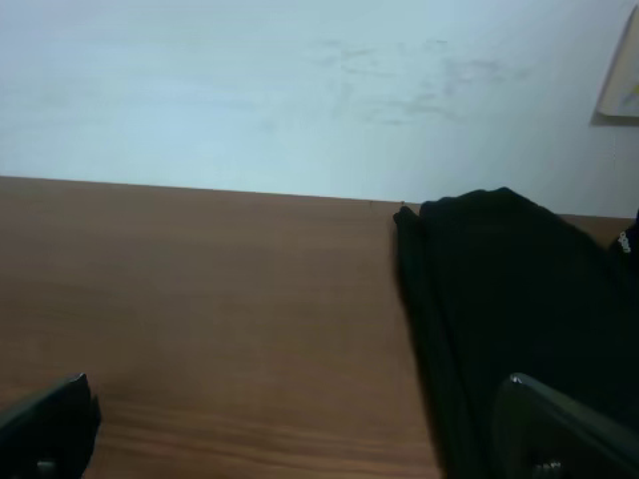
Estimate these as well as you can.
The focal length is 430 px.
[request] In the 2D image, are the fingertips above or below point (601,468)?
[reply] Above
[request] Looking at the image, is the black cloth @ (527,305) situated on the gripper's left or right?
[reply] right
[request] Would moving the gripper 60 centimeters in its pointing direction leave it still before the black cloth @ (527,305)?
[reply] Nope
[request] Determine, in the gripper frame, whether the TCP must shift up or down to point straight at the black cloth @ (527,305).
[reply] Down
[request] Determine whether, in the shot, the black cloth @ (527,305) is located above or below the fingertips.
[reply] Above
